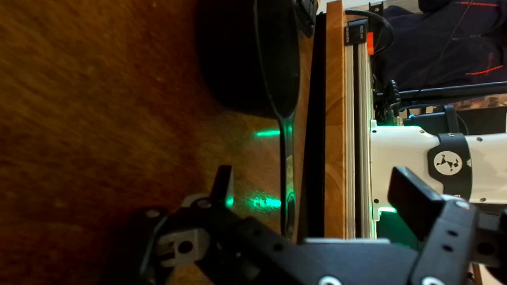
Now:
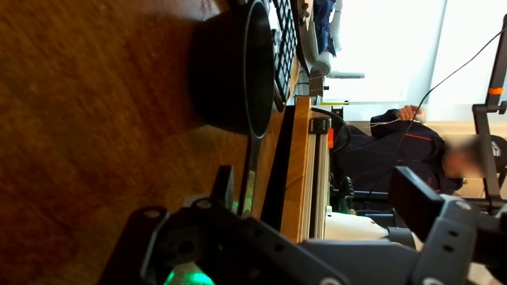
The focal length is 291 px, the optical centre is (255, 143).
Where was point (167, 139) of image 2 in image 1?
[197, 150]
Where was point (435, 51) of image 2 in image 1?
out of view
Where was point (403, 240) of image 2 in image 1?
[456, 149]
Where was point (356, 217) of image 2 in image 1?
[403, 128]
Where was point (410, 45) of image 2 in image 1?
out of view
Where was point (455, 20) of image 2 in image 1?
out of view
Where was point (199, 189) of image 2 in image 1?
[239, 173]
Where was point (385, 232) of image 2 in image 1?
[436, 141]
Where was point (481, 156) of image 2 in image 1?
out of view
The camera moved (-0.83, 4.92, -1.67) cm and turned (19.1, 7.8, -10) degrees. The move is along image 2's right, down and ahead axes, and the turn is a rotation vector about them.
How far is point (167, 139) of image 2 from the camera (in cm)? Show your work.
Match in image 1: (197, 150)
Lens distortion: small
Without the rotation = (197, 150) rotated by (-19.1, -7.8, 10) degrees = (140, 238)
Disparity in y = 238 − 139 = 99 px
Pixels from centre = 238 − 143 = 95 px
Depth = (focal length × move down − pixels from centre × move ahead) ÷ disparity = (291 × 4.92 − 95 × (-1.67)) ÷ 99 = (1431.72 − (-158.65)) ÷ 99 = 1590.37 ÷ 99 = 16.1 cm
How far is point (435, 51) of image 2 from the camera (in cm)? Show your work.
Match in image 1: out of view, so can't triangulate
Depth by eye ≈ 332.7 cm
